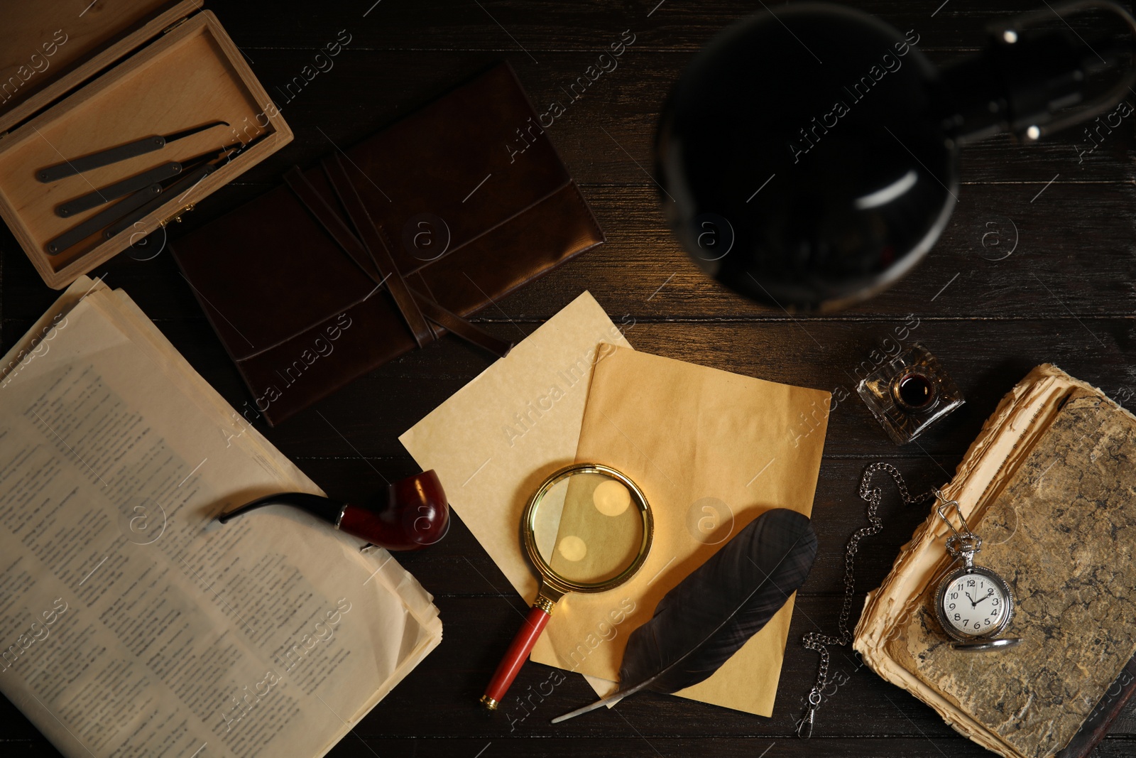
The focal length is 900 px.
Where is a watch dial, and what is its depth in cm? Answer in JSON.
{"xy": [974, 604], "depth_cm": 52.1}
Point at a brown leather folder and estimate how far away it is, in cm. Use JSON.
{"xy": [386, 244], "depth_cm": 54.2}
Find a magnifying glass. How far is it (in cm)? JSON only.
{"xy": [575, 548], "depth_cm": 54.8}
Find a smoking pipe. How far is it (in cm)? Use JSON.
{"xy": [378, 513], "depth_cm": 51.8}
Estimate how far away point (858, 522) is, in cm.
55.7
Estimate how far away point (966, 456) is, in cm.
55.2
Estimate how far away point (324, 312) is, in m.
0.538
